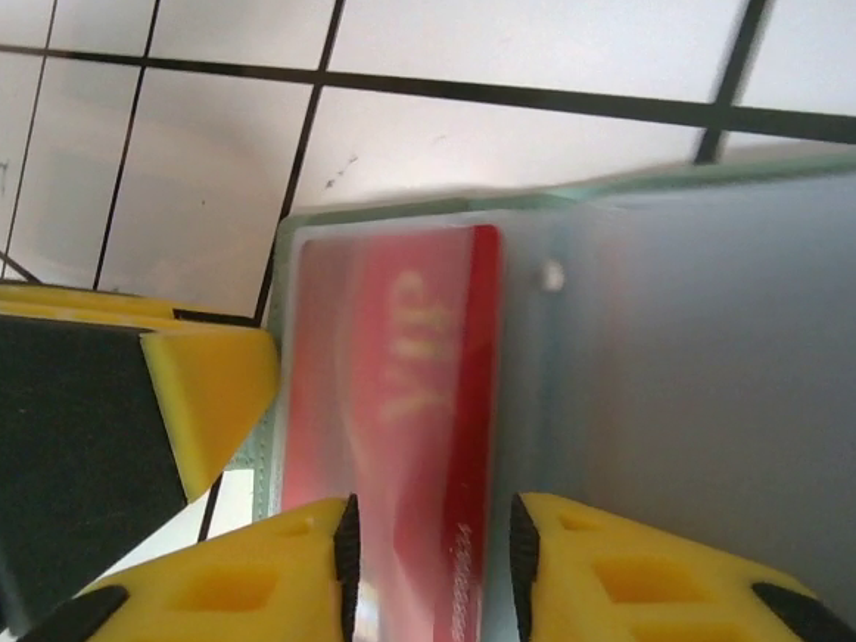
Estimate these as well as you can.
In which direction and by how much should the end effector translate sideways to align with the card holder located at (688, 395)? I need it in millimetres. Just the number. Positive means right.
41
wrist cam says up or down from the gripper's centerline for the red credit card located at (407, 380)?
up
Compute the distance along the gripper's forward axis from the finger tips to the card holder located at (688, 395). I need it in millimetres. Just the number.
9
How far should you strafe to line up with the red credit card located at (407, 380)? I need it in millimetres. Just the number. Positive means right.
-5
Report the depth value at the red credit card located at (407, 380). I need it in millimetres. Just the number.
109
